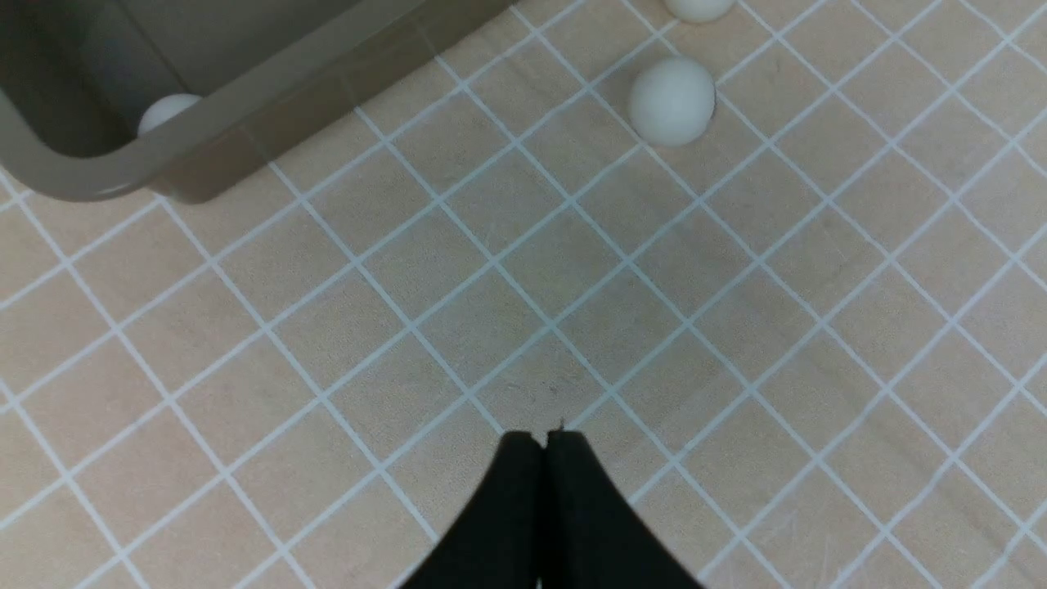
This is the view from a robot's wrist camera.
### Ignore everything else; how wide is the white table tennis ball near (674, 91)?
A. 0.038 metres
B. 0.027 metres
A

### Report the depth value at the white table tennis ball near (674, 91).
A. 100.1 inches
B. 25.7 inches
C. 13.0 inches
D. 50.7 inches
C

